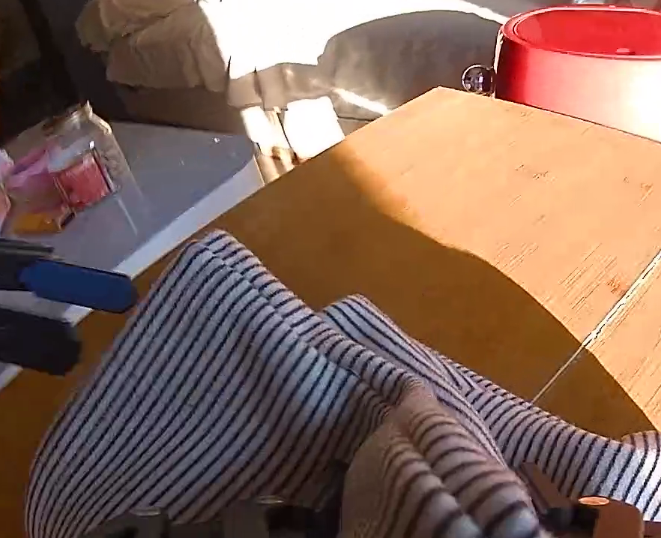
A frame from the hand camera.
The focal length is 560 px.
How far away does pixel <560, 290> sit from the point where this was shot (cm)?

Relative to the camera, pixel <560, 290> sits at a depth of 26.9 centimeters.

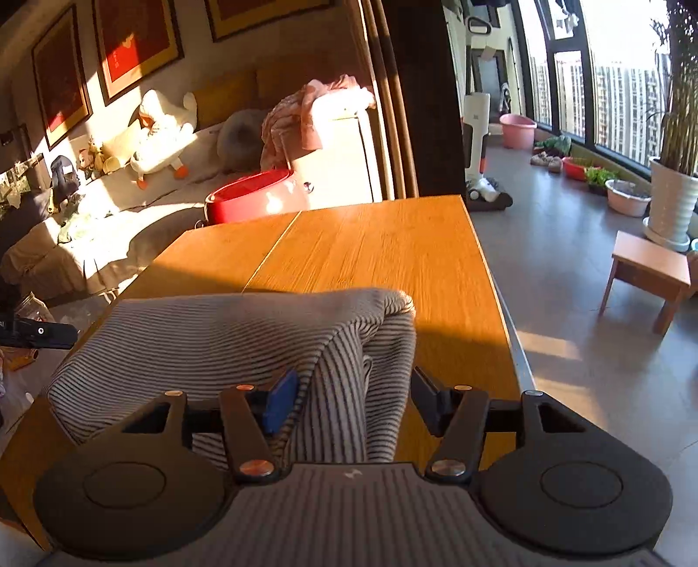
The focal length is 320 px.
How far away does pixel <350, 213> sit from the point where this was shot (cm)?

Relative to the camera, pixel <350, 213> sits at a depth of 49.4 centimeters.

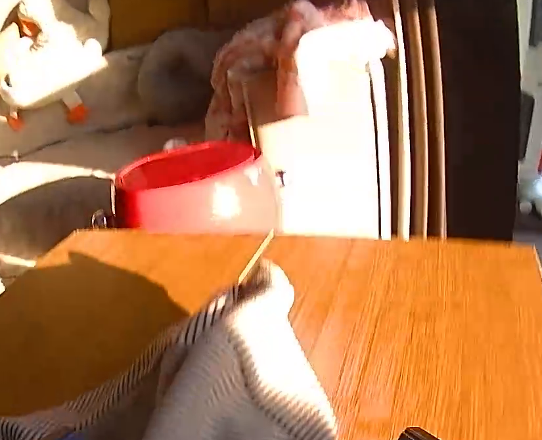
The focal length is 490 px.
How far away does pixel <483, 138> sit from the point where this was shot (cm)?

Relative to the camera, pixel <483, 138> sits at a depth of 126.0 centimeters.

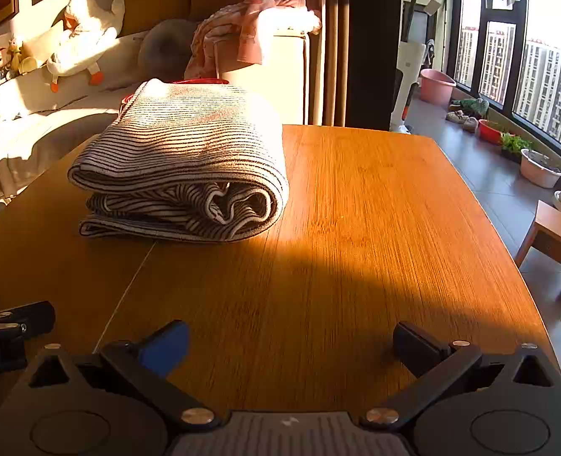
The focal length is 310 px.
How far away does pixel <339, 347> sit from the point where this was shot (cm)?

Relative to the camera, pixel <339, 347> sits at a depth of 14.4 centimeters.

